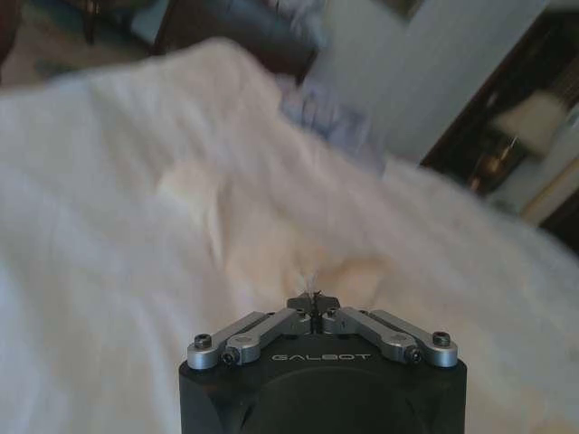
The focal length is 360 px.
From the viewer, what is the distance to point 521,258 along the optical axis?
1.038m

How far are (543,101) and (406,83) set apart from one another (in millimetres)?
1428

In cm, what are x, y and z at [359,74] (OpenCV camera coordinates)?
(65.5, -140.5, 339.7)

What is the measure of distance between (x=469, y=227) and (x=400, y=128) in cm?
271.5

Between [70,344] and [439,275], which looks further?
[439,275]

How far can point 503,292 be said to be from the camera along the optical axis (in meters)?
0.806

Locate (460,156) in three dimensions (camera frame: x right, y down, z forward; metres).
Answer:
(1.696, -0.650, 3.566)

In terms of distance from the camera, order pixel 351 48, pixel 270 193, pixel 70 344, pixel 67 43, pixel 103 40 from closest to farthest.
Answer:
pixel 70 344
pixel 270 193
pixel 67 43
pixel 103 40
pixel 351 48

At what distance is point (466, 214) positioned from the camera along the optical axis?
128.7 cm

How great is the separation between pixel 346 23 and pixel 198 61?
2.647m

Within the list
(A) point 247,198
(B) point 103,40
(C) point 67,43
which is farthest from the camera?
(B) point 103,40

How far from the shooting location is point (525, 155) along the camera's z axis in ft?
8.258

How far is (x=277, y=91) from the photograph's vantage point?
130.5cm

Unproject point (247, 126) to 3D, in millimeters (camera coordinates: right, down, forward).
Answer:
(-89, -196, 731)

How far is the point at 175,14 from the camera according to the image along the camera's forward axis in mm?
2688

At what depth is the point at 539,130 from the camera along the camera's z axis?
7.261 feet

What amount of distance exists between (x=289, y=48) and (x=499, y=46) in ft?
6.668

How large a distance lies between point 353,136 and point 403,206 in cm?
30.8

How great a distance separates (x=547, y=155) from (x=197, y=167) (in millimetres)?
2747

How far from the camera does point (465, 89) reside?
3.480 metres

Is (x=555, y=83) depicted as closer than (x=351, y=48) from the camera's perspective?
Yes

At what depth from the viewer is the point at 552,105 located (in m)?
2.197

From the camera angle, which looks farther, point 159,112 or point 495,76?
point 495,76
